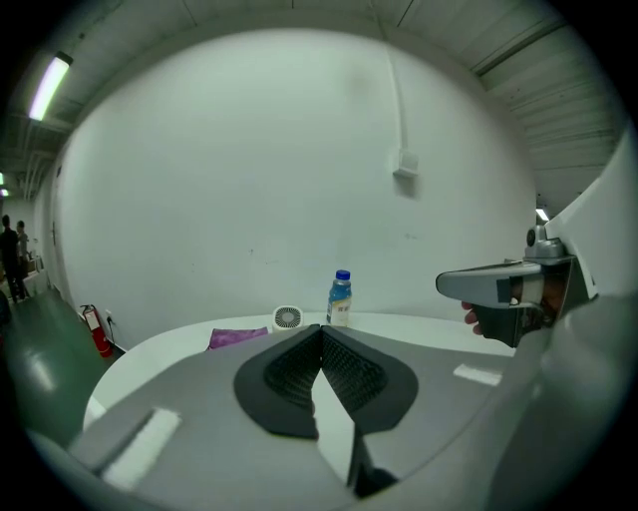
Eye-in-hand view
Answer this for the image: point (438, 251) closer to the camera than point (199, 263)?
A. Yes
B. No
B
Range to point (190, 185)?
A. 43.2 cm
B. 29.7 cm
A
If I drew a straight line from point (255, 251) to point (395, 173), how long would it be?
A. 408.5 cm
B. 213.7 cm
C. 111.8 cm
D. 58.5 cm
D
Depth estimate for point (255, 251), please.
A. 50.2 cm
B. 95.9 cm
A
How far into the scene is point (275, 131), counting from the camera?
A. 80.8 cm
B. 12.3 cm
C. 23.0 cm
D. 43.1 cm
D
